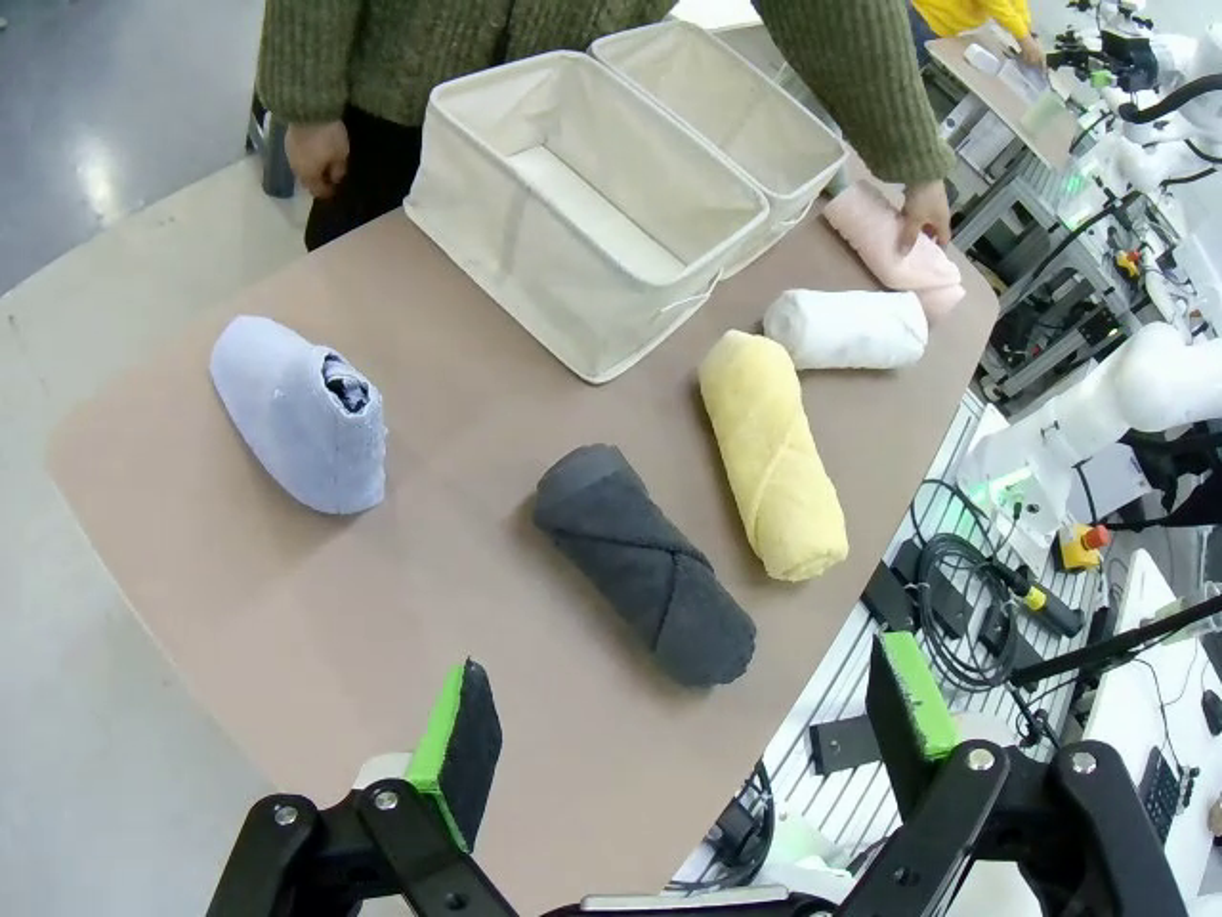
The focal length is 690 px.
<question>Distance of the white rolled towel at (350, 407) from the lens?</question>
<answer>34.2 centimetres</answer>
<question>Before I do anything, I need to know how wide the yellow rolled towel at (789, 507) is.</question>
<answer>8.1 centimetres</answer>
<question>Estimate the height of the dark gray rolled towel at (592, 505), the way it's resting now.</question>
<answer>7.9 centimetres</answer>
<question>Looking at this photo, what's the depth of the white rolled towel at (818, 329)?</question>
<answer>67.9 centimetres</answer>
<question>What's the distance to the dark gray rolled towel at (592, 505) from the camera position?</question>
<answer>50.0 centimetres</answer>
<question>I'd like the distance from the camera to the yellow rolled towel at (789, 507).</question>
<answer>57.0 centimetres</answer>
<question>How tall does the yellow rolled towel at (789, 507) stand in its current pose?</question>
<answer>7.8 centimetres</answer>
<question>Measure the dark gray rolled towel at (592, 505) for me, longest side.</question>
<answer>20.8 centimetres</answer>
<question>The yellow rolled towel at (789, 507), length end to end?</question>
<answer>23.3 centimetres</answer>
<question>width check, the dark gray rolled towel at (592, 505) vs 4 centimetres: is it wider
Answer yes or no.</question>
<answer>Yes</answer>
